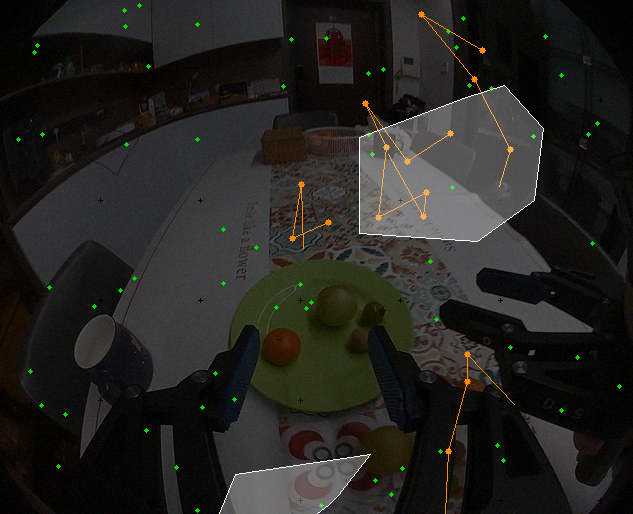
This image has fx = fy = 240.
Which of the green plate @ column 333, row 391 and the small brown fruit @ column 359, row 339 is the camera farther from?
The small brown fruit.
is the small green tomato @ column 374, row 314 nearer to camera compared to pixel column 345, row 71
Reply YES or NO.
YES.
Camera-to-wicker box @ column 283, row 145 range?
77.2 cm.
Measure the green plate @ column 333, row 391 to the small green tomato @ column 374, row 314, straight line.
10.5 cm.
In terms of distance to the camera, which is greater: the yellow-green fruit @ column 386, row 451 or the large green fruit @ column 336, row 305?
The large green fruit.
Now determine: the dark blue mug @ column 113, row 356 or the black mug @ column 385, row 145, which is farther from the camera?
The black mug.
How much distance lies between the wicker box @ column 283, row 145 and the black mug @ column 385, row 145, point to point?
36.9 cm.
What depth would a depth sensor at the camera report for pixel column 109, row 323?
20.9 cm.
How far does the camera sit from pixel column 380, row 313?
28.0 cm.
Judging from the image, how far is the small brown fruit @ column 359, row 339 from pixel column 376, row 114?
248.1 cm.
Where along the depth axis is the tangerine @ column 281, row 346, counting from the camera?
24.4 cm.
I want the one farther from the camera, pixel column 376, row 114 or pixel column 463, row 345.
Pixel column 376, row 114.
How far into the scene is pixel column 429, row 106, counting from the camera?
164.8 cm.
